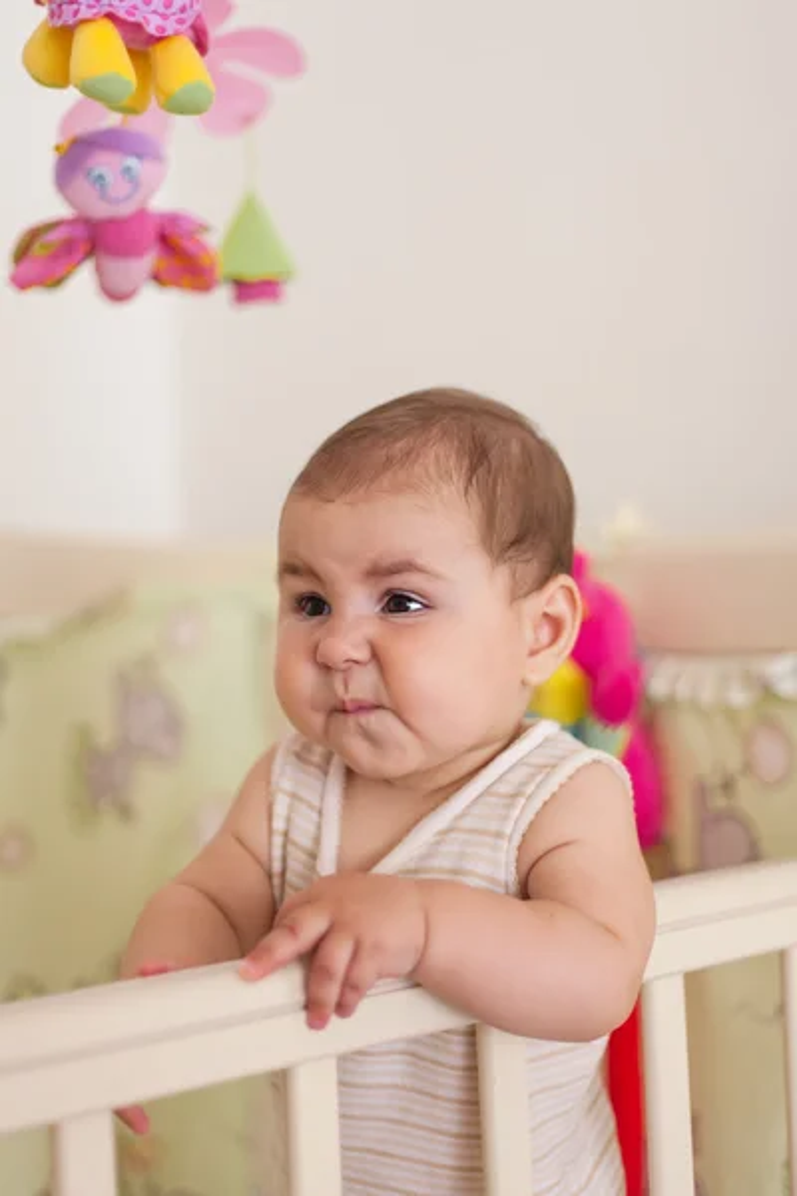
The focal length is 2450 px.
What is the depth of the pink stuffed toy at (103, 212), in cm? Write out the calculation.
Endpoints: (11, 256), (216, 257)
True size ≈ 10.2 cm
Apparent size = sqrt((216 - 11)^2 + (257 - 256)^2) = 205 px
Distance from the camera = focal length * true size / apparent size = 2450 * 10.2 / 205 = 121.9 cm
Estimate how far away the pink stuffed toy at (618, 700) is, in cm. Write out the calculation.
Endpoints: (583, 553), (646, 848)
True size ≈ 15.2 cm
Apparent size = sqrt((646 - 583)^2 + (848 - 553)^2) = 302 px
Distance from the camera = focal length * true size / apparent size = 2450 * 15.2 / 302 = 123.3 cm
